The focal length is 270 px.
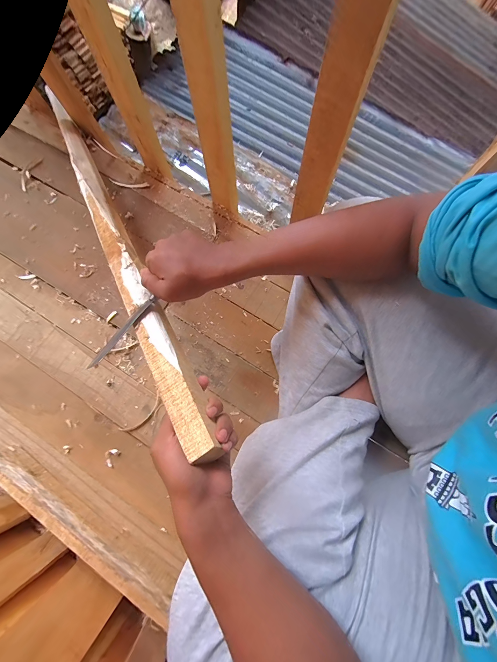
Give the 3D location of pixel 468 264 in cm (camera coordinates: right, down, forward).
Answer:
(19.2, -5.8, 23.5)

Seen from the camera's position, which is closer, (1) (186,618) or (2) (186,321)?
(1) (186,618)

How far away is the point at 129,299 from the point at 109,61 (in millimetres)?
432

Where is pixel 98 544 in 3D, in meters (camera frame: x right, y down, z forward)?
(-0.243, 0.347, 0.438)

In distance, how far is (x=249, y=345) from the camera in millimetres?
559

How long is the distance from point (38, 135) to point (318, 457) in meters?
0.98

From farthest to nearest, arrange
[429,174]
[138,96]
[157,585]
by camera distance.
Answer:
[429,174]
[138,96]
[157,585]

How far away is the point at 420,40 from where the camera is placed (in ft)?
4.76

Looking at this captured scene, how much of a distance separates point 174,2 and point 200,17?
0.04 meters

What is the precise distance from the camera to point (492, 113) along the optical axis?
4.861 feet

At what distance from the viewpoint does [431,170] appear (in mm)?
1353

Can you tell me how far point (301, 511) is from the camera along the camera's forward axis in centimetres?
32.4

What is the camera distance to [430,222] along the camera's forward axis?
263mm

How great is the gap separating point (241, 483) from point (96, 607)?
270 mm

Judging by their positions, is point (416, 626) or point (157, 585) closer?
point (416, 626)

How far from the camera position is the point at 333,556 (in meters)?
0.31

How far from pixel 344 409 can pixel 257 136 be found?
1.38 meters

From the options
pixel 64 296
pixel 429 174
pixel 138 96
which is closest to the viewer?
pixel 138 96

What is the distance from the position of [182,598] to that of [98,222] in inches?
21.40

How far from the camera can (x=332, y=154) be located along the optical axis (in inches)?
14.78

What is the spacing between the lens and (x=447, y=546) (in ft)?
0.83

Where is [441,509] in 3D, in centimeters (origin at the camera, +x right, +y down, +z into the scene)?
(20.0, 18.6, 28.0)

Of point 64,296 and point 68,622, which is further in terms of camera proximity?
point 64,296
